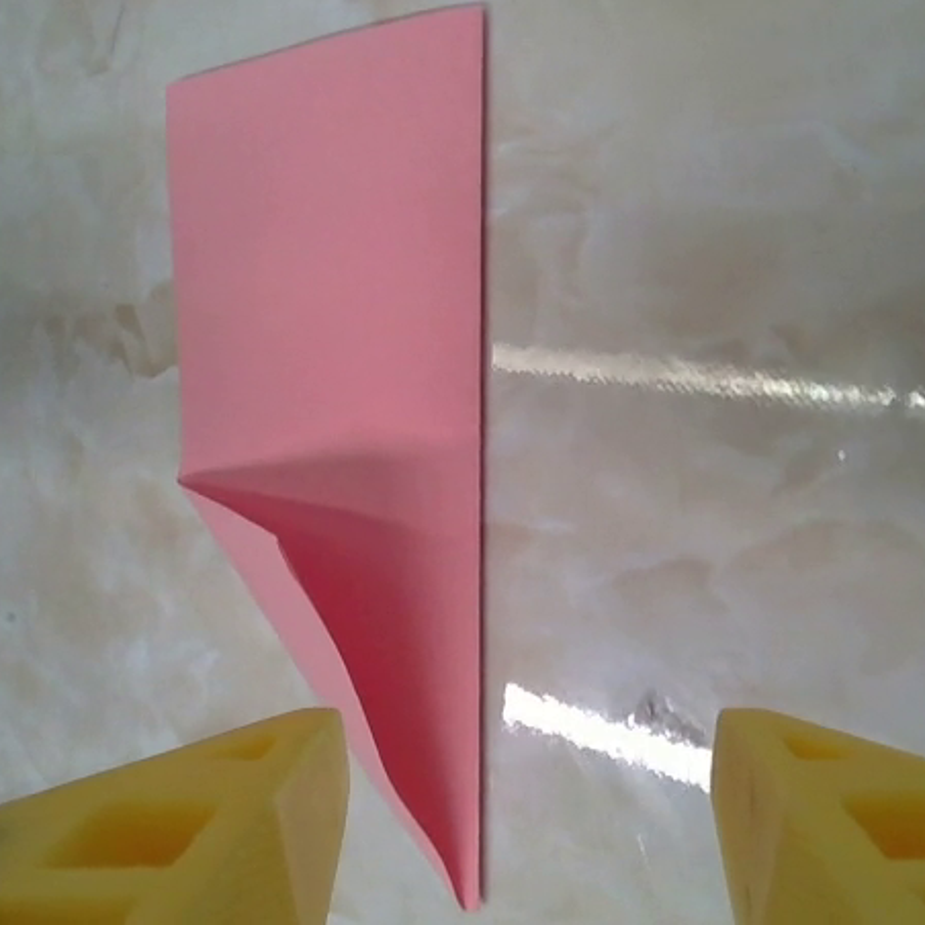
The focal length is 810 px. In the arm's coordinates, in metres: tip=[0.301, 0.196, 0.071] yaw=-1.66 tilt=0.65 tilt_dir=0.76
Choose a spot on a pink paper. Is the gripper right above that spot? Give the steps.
Pink paper: pixel (324, 158)
Spot straight below the gripper: (697, 625)
Gap right in the picture ≈ -0.086 m
Gap up in the picture ≈ 0.098 m
Picture right, in the arm's axes = (cos(yaw), sin(yaw)) = (cos(-1.66), sin(-1.66)) = (-0.089, -0.996)
Picture up, in the arm's axes = (-sin(yaw), cos(yaw)) = (0.996, -0.089)
Move = gap right · picture right + gap up · picture up = -0.086 · (-0.089, -0.996) + 0.098 · (0.996, -0.089) = (0.105, 0.077) m
Target = tip + move = (0.301, 0.196) + (0.105, 0.077) = (0.406, 0.273) m
Length of the move = √(0.105² + 0.077²) = 0.130 m
Lined up (within 0.02 m)? 0.130 ≥ 0.02, so no
